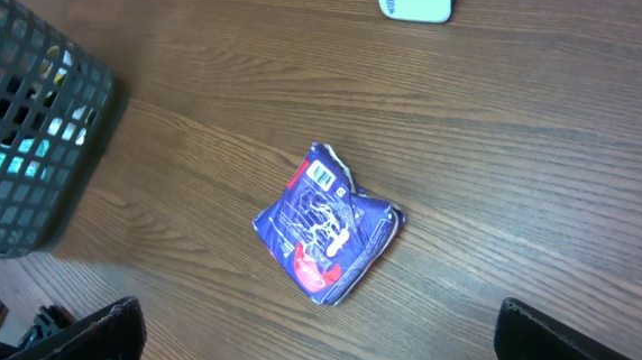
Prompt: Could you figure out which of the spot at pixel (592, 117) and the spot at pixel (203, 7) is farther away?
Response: spot at pixel (203, 7)

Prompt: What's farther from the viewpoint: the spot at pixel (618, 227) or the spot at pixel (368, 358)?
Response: spot at pixel (368, 358)

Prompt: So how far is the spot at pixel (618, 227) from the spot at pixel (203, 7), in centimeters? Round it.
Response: 65

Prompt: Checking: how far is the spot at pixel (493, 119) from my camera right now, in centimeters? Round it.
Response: 39

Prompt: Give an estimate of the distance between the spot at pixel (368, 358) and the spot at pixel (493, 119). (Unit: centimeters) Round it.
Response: 29

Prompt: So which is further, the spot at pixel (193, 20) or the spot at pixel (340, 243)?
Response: spot at pixel (193, 20)

